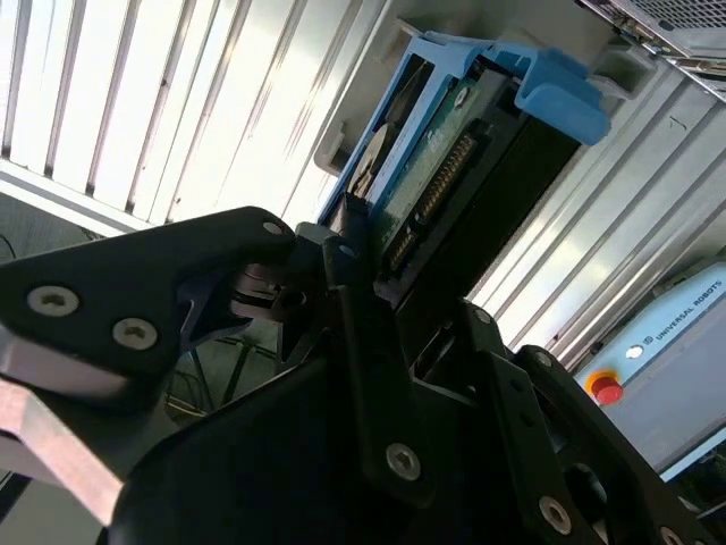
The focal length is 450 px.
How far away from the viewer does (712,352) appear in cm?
48.3

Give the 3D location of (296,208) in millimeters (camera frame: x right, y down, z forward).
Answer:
(-64, -62, 449)

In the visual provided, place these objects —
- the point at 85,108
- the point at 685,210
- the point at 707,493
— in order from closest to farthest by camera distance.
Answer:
the point at 85,108 < the point at 685,210 < the point at 707,493

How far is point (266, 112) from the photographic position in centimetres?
40.6

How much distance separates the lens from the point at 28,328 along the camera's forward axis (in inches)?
2.40

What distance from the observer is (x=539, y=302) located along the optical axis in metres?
0.496

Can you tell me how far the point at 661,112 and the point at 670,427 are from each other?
37.4cm

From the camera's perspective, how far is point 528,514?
0.066 m

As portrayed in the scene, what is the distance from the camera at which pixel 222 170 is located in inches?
17.01

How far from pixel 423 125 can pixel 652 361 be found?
1.545 ft

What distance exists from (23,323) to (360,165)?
0.172 metres

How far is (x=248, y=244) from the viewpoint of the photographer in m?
0.101

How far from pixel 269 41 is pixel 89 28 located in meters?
0.152

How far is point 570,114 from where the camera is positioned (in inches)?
3.85

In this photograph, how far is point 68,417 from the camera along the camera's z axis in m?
0.062

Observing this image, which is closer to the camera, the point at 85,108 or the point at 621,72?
the point at 621,72

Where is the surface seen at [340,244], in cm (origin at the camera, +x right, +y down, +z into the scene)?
(-0.5, -0.7, 12.2)

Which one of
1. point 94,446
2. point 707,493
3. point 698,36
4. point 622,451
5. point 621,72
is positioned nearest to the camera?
point 94,446

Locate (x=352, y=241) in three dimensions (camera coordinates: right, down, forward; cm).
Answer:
(-0.2, -0.8, 12.9)

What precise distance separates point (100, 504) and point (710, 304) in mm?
550

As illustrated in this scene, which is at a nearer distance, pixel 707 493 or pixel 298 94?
pixel 298 94

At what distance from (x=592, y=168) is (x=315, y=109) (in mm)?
265

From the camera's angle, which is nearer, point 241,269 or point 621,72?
point 241,269
